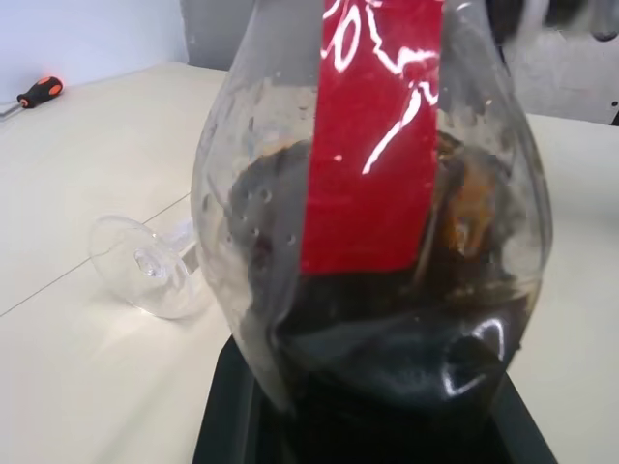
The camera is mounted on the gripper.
* **proximity winner point (157, 351) vs point (309, 196):** point (309, 196)
* **point (350, 174) → point (157, 351) length (metres):** 0.183
* **d(point (64, 254), point (237, 400)) (metres):** 0.270
* **point (64, 254) depth value (metres):** 0.273
* **depth of point (350, 174) (metres):** 0.071
* **range to point (237, 400) (metres):** 0.062
* **point (354, 195) observed depth (metres):** 0.071
